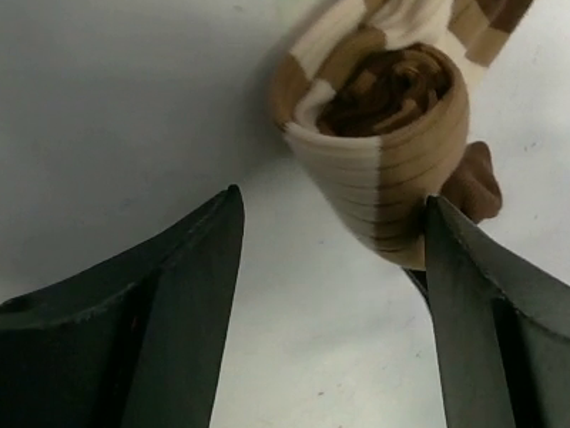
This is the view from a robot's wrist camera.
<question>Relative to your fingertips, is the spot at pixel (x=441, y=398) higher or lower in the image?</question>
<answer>lower</answer>
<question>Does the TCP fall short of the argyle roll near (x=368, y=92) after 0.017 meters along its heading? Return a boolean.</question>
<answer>true</answer>
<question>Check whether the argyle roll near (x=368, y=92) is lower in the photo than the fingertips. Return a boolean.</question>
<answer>false</answer>
